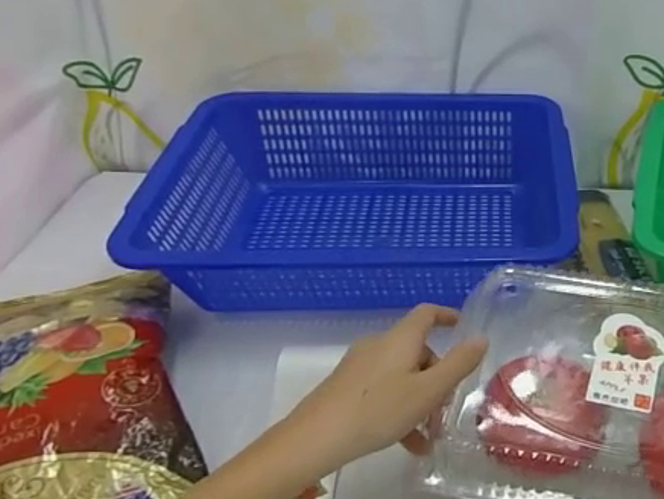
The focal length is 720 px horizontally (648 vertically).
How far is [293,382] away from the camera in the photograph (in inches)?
20.55

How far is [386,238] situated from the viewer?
681 millimetres

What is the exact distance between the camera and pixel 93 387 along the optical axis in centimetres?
54.1

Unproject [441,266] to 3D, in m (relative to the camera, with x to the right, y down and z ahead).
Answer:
(0.094, 0.017, 0.640)

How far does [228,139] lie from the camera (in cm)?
74.1

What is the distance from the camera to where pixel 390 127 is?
0.712 metres

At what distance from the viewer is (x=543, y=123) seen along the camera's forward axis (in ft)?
2.134

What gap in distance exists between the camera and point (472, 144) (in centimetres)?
70.0

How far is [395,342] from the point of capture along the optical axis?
0.415 m

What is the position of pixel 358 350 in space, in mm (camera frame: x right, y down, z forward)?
(15, 62, 415)

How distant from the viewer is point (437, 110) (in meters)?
0.687
